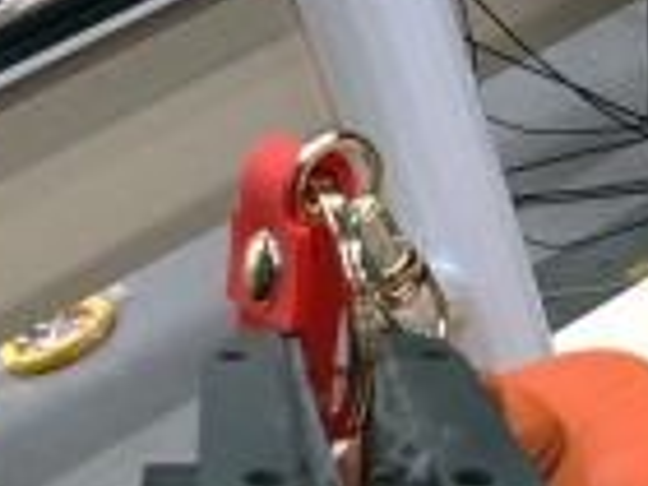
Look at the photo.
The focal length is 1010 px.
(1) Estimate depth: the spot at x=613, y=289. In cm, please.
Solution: 165.8 cm.
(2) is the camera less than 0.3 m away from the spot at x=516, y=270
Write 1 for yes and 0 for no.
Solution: 1
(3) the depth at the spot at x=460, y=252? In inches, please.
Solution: 6.0 in.
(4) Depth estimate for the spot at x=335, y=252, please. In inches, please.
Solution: 4.8 in.
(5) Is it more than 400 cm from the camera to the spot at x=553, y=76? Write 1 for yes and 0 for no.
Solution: 0
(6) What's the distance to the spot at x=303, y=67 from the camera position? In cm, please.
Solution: 165.3 cm.
